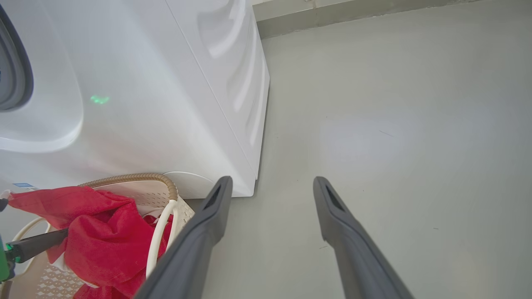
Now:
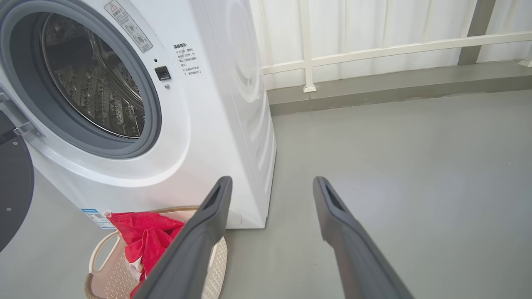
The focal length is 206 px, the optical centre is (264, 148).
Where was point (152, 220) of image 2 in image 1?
[79, 200]
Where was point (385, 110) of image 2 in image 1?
[419, 19]
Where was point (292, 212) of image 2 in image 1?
[290, 170]
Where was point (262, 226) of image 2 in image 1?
[250, 193]
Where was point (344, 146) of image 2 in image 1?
[363, 73]
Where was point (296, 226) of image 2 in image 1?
[296, 190]
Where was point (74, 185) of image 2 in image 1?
out of view
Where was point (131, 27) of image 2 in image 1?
out of view
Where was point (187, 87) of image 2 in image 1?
out of view
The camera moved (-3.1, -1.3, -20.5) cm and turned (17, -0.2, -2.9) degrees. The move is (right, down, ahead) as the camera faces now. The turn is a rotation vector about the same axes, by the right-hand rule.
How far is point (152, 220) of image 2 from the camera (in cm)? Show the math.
Match in image 1: (79, 200)
Lens distortion: too large to triangulate
Depth ≈ 48.5 cm
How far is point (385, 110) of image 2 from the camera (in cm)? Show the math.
Match in image 1: (419, 19)
Lens distortion: too large to triangulate
Depth ≈ 98.5 cm
